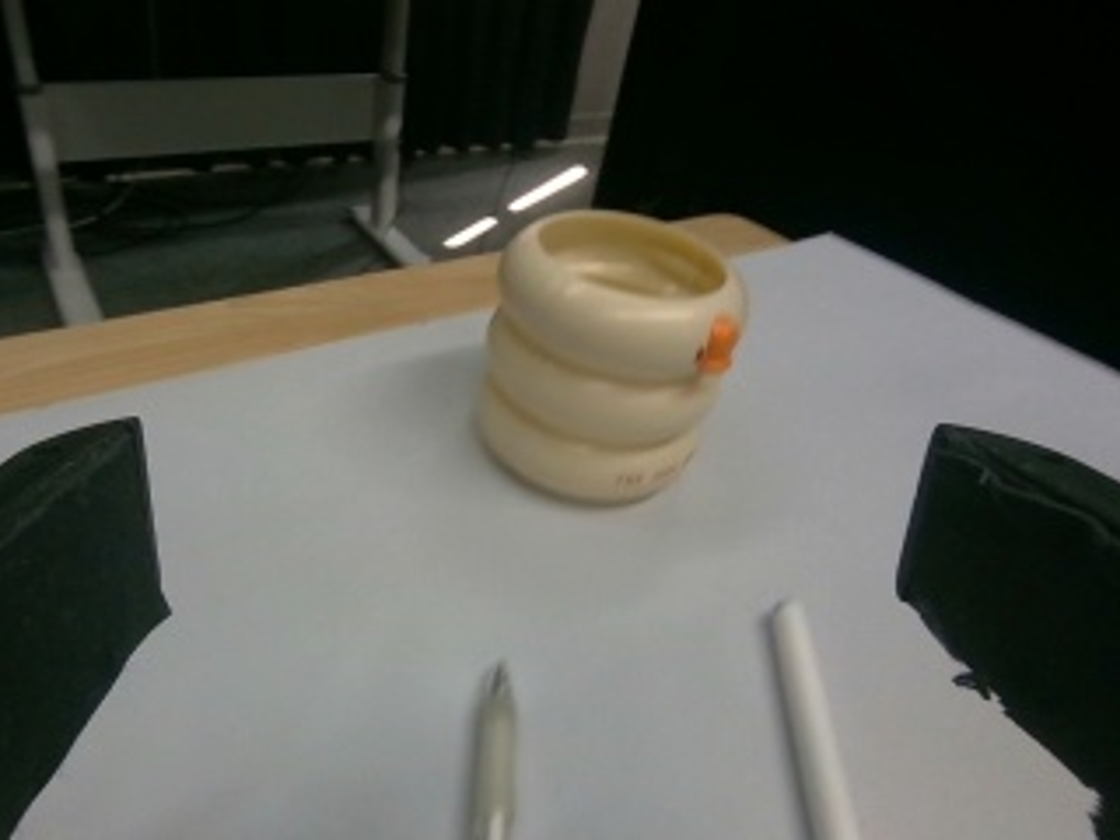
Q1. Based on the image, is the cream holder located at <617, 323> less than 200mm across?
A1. Yes

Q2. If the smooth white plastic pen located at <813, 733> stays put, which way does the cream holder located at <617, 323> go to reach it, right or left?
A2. Right

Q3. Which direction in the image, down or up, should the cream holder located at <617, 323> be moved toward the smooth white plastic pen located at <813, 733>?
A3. Down

